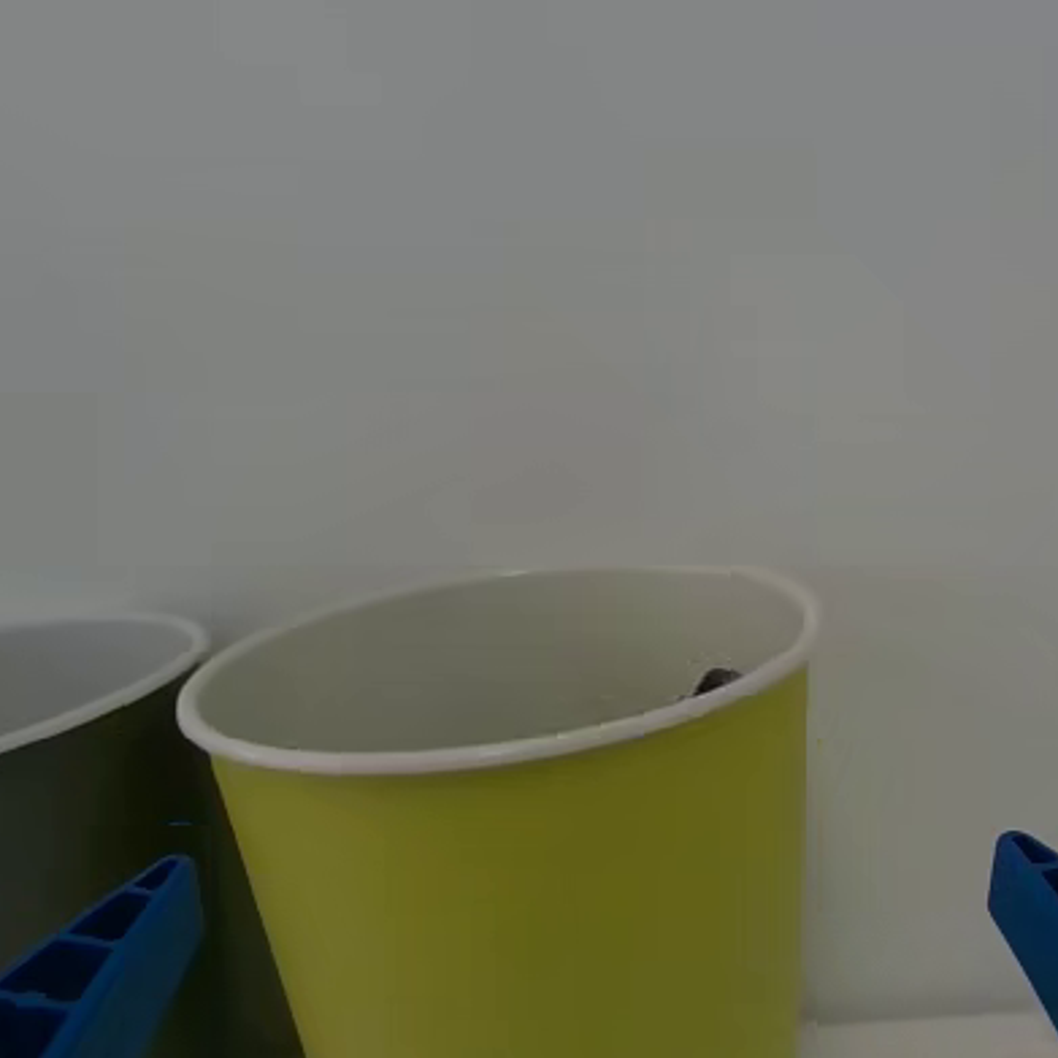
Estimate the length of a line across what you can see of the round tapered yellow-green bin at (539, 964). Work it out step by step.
Actual size ≈ 15.7 cm
Edges: (285, 986), (796, 986)
Size in the image = 796 - 285 = 511 px
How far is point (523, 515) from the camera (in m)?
0.444
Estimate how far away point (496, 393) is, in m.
0.430
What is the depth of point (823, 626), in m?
0.453
